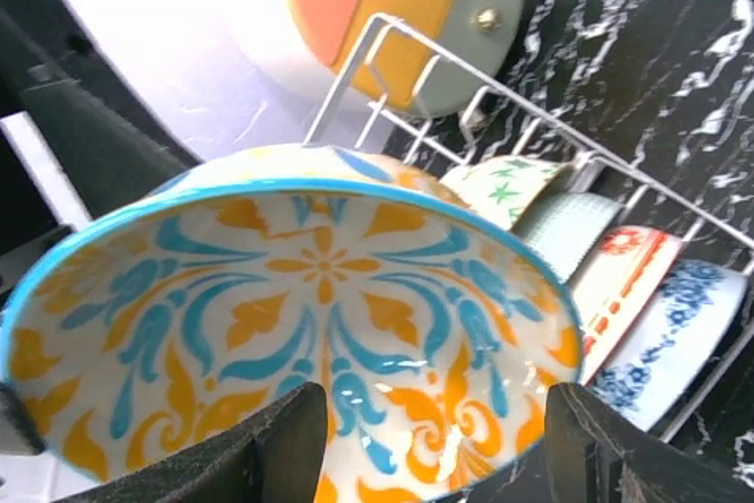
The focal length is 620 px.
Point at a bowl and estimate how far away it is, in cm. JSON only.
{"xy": [204, 300], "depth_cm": 16.1}
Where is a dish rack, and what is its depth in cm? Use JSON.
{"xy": [645, 202], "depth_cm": 46.1}
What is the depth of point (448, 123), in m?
0.680
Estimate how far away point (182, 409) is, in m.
0.162
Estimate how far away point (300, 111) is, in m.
0.742
